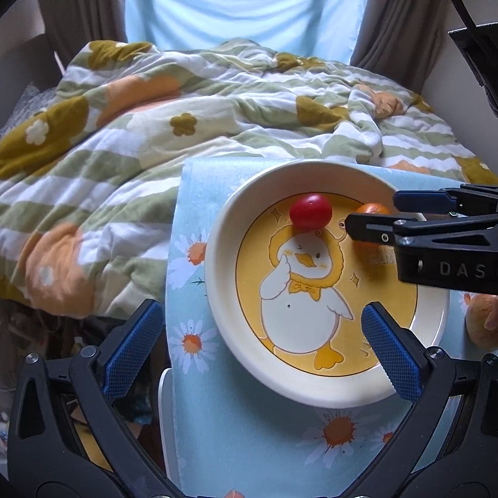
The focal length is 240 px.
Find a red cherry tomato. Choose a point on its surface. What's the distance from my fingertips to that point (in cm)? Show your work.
Where the fingertips would meet: at (263, 295), depth ≈ 13.1 cm
Red cherry tomato: at (310, 213), depth ≈ 18.4 cm
Ahead = object depth - fingertip depth = 18.4 - 13.1 = 5.3 cm
Right of the fingertips ≈ 3.8 cm
Down from the fingertips ≈ -5.1 cm
Straight-line distance = sqrt(ahead^2 + right^2 + down^2) = sqrt(5.3^2 + 3.8^2 + (-5.1)^2) = 8.3 cm
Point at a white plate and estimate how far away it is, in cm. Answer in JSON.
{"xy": [338, 386], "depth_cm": 12.8}
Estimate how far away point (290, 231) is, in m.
0.199
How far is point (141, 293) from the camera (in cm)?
33.5
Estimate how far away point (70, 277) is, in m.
0.337
